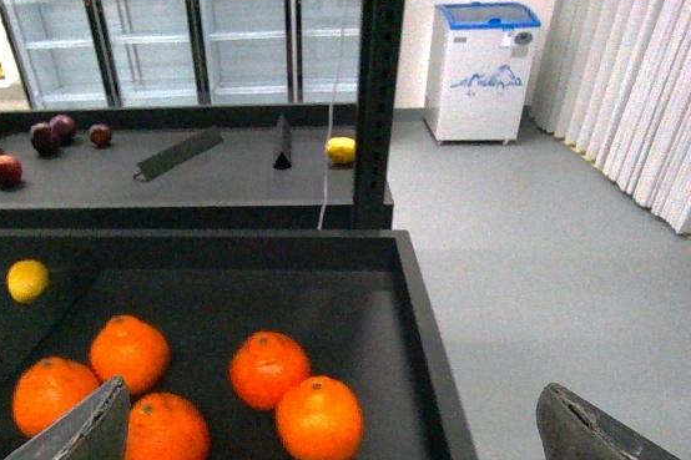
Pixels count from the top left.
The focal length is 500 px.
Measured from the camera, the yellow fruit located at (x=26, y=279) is 82 cm away.
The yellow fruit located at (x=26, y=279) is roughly 7 cm across.
